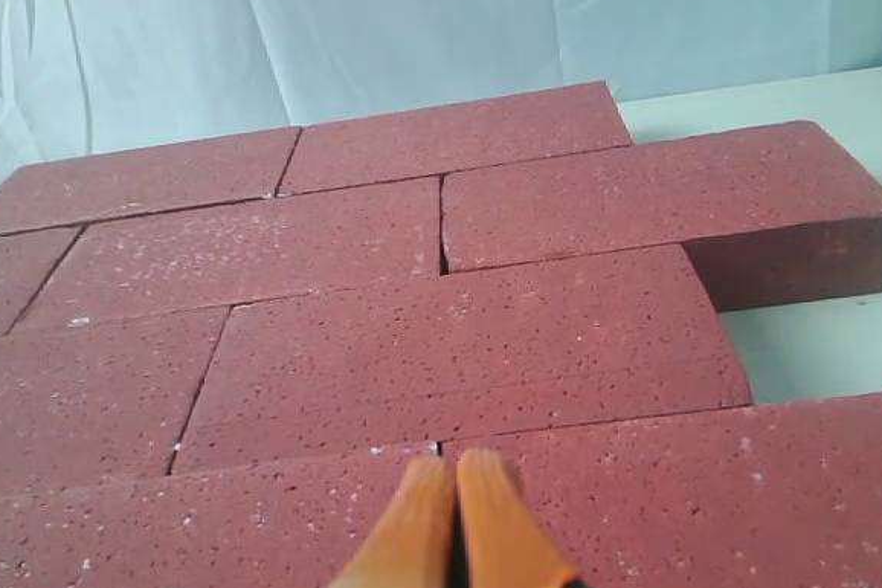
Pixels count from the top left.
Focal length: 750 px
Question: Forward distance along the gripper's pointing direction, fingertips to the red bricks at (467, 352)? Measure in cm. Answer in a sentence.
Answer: Depth-wise, along the approach, the red bricks at (467, 352) lies in front of the fingers by 21.4 cm.

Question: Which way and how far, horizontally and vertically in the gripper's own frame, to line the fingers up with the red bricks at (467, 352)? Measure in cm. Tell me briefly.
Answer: The gripper should go 0.5 cm right and 6.6 cm down.

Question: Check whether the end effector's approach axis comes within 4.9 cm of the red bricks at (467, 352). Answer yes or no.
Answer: no

